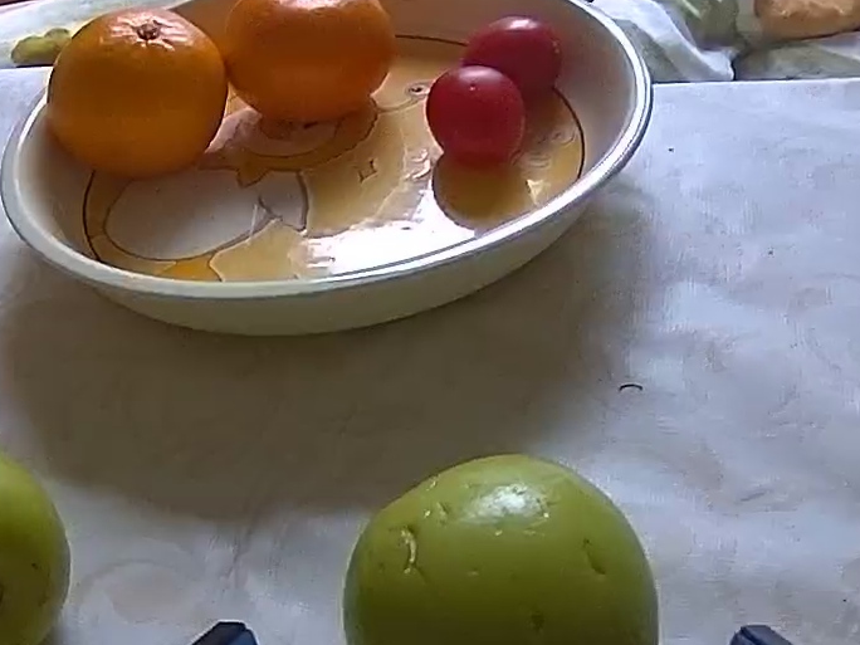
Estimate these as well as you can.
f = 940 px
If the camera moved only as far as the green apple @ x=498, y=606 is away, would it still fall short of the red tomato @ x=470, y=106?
yes
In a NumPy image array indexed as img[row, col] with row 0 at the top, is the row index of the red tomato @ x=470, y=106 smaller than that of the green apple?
yes
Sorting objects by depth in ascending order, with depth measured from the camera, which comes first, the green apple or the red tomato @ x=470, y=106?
the green apple
